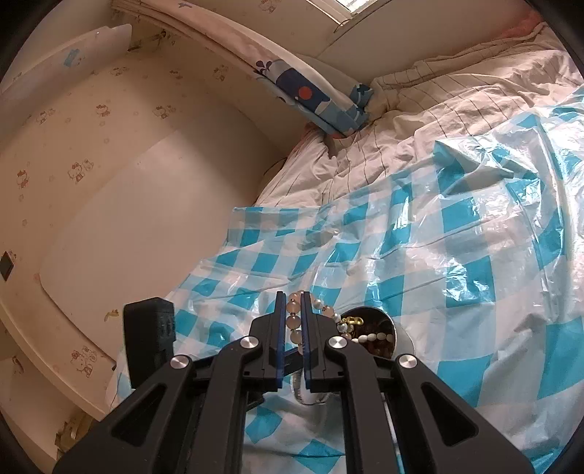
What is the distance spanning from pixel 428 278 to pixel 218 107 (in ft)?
4.314

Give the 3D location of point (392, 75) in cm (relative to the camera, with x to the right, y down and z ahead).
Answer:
(39.6, -67.4, 63.8)

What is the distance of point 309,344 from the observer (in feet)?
0.258

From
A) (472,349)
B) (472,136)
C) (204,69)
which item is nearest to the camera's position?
(472,349)

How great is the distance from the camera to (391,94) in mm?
676

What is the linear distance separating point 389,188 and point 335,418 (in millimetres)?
423

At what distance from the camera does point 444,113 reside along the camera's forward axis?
37.8 centimetres

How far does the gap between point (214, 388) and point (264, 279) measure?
1.511 feet

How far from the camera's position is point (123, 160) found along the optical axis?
69.7 centimetres

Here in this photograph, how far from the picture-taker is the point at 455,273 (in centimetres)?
19.8

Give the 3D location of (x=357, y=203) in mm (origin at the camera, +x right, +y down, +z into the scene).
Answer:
(143, -93, 486)

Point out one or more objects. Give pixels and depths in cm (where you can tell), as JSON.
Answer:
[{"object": "tin", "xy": [398, 334], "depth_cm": 17.2}, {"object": "blue patterned pillow", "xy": [314, 95], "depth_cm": 71.9}, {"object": "beads", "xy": [293, 321]}]

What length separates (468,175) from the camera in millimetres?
256

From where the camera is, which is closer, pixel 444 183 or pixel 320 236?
pixel 444 183

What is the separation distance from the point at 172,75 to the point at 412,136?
135.0 centimetres

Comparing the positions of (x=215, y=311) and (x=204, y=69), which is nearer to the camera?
(x=215, y=311)

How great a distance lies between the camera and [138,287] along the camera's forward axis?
2.155ft

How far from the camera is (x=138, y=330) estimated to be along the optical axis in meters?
0.116
